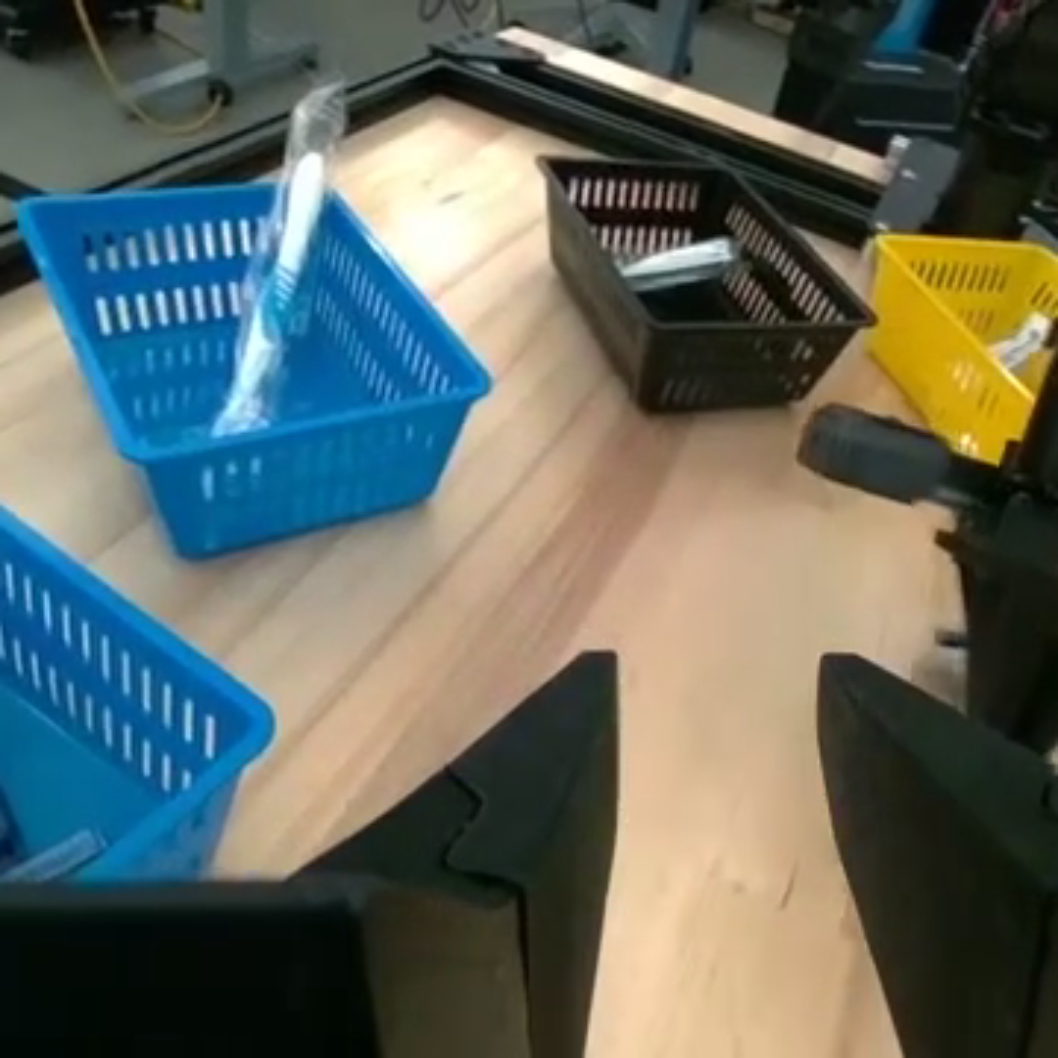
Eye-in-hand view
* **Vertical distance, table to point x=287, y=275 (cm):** 4.9
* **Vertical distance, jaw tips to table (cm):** 15.6
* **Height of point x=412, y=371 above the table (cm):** 3.6
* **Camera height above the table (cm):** 24.1
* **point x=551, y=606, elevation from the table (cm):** 0.0
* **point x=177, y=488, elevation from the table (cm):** 4.1
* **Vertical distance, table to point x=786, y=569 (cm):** 0.0
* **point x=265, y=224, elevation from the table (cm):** 4.9
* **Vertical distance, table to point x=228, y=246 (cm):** 3.9
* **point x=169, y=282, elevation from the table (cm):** 2.6
